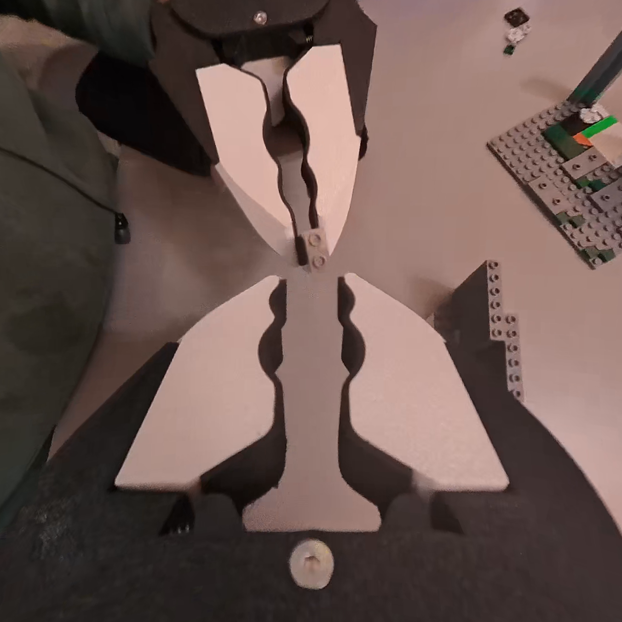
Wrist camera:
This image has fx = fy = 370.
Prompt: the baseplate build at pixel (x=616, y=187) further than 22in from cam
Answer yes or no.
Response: no

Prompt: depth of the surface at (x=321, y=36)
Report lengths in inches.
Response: 6.3

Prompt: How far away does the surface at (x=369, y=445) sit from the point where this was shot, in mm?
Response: 70

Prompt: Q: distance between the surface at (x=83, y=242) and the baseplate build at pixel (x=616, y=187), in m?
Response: 0.393

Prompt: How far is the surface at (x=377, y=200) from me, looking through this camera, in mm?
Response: 297

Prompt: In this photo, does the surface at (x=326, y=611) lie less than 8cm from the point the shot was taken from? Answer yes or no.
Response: yes

